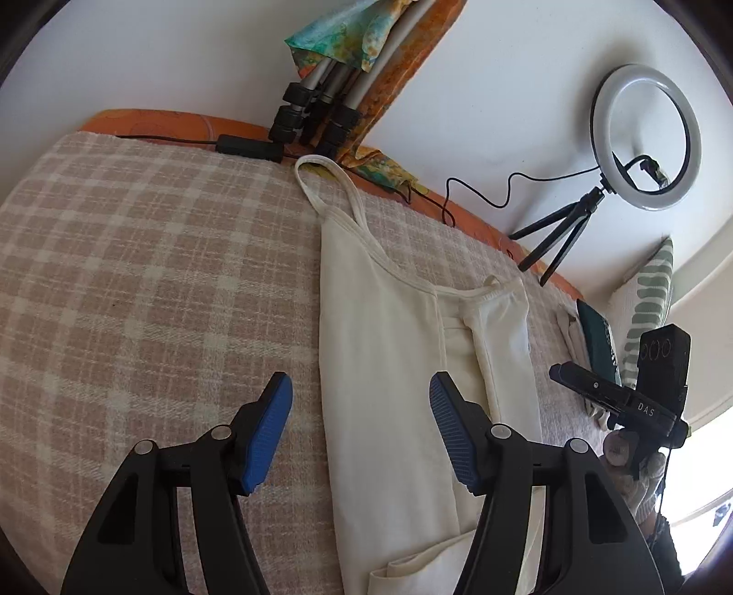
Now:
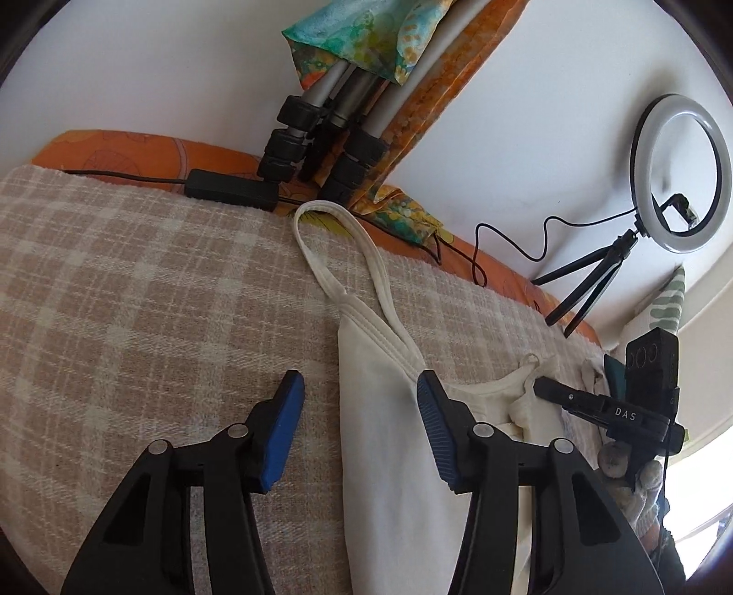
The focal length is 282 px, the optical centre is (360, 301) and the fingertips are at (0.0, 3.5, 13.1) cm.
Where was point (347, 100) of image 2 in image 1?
[332, 84]
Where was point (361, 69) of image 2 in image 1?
[340, 63]
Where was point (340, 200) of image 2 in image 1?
[329, 155]
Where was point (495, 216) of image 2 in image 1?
[462, 171]
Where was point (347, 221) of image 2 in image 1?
[334, 169]
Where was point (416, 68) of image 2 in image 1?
[378, 59]
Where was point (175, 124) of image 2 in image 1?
[201, 104]
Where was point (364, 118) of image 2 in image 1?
[345, 96]
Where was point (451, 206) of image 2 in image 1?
[424, 164]
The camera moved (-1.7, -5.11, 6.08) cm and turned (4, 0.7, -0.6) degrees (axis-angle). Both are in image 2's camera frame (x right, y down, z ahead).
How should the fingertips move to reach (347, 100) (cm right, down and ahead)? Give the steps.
Match in image 1: (332, 84)
Lens distortion: too large to triangulate
Depth ≈ 13.9 cm
Right of the camera ≈ -0.8 cm
Down from the camera ≈ -12.2 cm
From the fingertips = (right, down, depth) - fingertips = (-0.8, -12.2, 13.9) - (0.0, 3.5, 13.1) = (-0.8, -15.7, 0.8) cm
Between the fingers? no
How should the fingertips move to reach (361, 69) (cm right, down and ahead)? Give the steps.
Match in image 1: (340, 63)
Lens distortion: too large to triangulate
Depth ≈ 12.0 cm
Right of the camera ≈ 0.1 cm
Down from the camera ≈ -13.3 cm
From the fingertips = (right, down, depth) - fingertips = (0.1, -13.3, 12.0) - (0.0, 3.5, 13.1) = (0.1, -16.8, -1.1) cm
Between the fingers? no
